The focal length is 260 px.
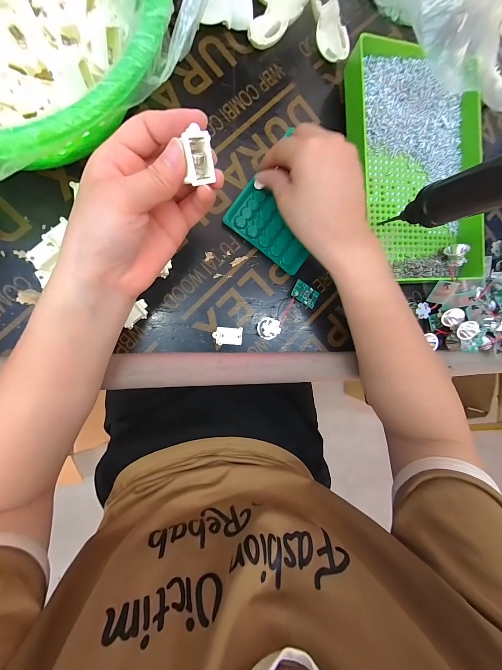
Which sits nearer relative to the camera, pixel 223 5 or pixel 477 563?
pixel 477 563

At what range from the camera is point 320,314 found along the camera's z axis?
0.294 meters

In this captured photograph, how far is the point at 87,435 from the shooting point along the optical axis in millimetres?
718

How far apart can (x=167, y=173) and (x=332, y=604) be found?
30.5cm

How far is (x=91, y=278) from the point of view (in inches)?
6.40

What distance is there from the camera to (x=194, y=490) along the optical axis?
283 millimetres

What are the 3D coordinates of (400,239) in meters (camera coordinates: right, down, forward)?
(0.173, -0.110, 0.298)

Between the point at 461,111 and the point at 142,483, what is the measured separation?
568 mm

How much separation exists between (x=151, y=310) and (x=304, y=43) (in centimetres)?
33.5

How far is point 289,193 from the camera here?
0.707 feet

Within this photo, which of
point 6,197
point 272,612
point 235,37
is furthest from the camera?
point 235,37

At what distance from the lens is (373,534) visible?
0.747 feet

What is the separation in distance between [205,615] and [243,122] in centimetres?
42.1

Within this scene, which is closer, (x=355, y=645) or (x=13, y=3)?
(x=355, y=645)

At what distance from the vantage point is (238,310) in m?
0.275

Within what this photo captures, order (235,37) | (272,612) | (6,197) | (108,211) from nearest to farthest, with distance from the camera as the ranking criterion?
(108,211) → (272,612) → (6,197) → (235,37)

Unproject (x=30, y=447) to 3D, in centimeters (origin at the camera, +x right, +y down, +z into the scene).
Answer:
(-17.3, 8.8, 20.2)

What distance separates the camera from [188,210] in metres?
0.190

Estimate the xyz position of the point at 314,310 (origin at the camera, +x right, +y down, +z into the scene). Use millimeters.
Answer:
(72, -28, 292)

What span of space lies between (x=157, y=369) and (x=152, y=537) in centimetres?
14.4

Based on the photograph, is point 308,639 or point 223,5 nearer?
point 308,639

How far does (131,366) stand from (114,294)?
85 mm

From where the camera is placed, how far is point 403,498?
0.755 ft
